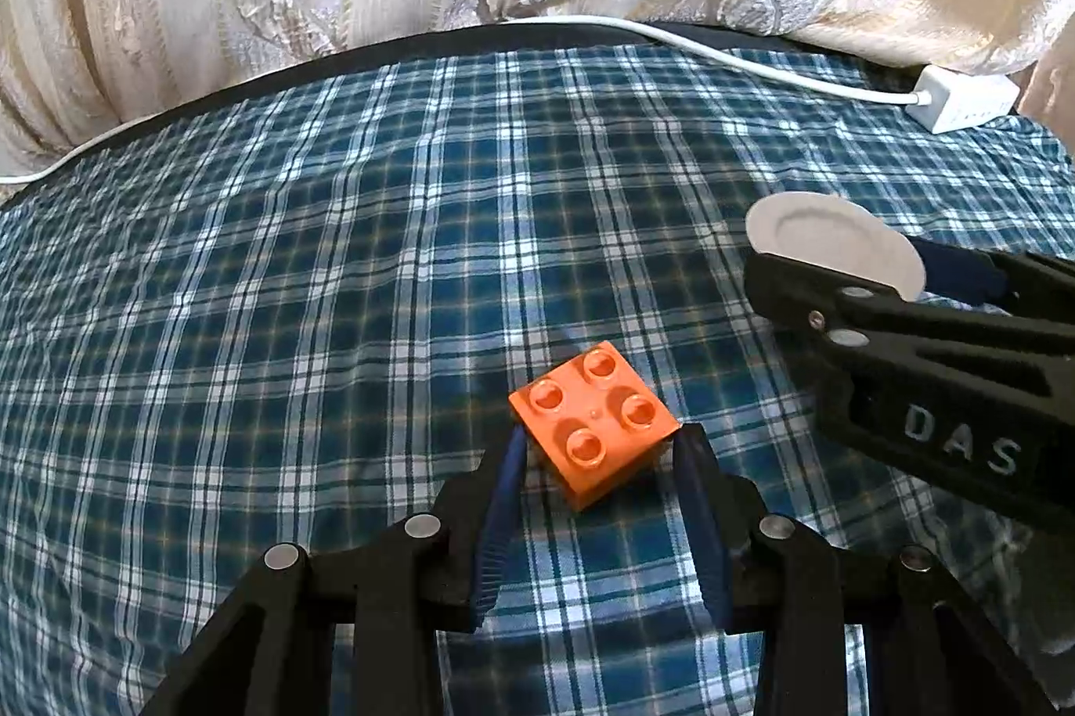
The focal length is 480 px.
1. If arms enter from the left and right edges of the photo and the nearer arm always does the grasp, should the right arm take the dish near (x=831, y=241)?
yes
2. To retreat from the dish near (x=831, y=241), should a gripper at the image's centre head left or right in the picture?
left
